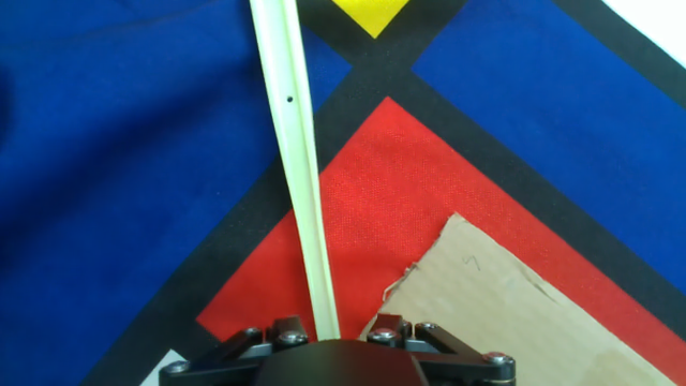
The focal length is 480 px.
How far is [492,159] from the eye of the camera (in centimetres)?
28.0

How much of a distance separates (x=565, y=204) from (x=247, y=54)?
202 mm

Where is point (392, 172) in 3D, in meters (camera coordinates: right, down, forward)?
(0.027, -0.010, 0.280)

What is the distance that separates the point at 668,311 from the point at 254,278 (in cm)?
23.3

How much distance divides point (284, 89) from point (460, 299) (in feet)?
0.503

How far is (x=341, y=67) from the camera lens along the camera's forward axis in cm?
28.5

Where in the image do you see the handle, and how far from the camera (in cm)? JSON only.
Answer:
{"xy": [297, 161], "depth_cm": 27.1}

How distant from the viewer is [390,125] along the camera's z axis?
282 mm

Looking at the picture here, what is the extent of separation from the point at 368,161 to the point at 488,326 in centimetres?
11.4

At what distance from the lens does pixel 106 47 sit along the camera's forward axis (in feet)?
0.902

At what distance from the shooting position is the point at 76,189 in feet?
0.907

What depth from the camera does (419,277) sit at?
0.273 meters

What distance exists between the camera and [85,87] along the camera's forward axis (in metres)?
0.272

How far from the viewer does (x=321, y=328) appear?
268 mm

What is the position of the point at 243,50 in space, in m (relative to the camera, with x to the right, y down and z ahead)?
(-0.059, -0.080, 0.281)
